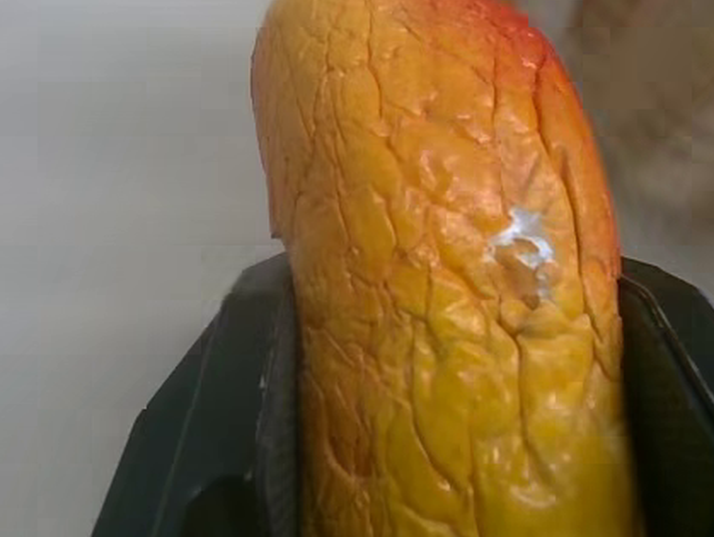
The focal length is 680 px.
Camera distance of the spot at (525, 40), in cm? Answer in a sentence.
It's roughly 8.0 centimeters from the lens.
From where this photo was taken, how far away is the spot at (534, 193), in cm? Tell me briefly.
7.1 centimeters from the camera.
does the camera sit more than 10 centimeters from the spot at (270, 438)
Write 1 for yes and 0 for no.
0
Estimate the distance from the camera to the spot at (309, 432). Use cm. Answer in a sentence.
It's 7.2 centimeters away.
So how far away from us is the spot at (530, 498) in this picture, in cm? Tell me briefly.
Depth: 6.2 centimeters.
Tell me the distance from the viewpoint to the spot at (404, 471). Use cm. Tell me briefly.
Maybe 6.4 centimeters.
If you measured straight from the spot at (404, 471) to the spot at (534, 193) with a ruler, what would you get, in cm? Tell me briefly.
Around 3.1 centimeters, point to point.
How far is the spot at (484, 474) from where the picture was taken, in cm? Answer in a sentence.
The depth is 6.2 centimeters.
